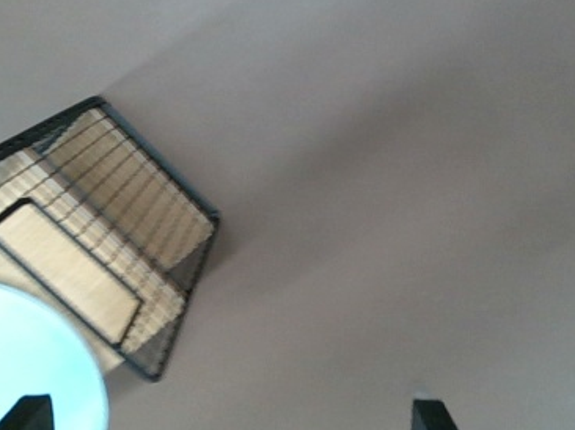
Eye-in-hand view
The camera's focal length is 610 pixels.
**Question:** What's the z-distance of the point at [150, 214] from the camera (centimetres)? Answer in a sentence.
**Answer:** It's 47.5 centimetres away.

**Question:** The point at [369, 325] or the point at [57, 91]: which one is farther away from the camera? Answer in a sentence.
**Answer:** The point at [369, 325] lies farther out.

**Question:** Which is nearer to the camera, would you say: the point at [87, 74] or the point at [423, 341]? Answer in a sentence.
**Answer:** I'd say the point at [87, 74].

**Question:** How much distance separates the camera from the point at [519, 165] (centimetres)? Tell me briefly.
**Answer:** Roughly 53.8 centimetres from the viewpoint.

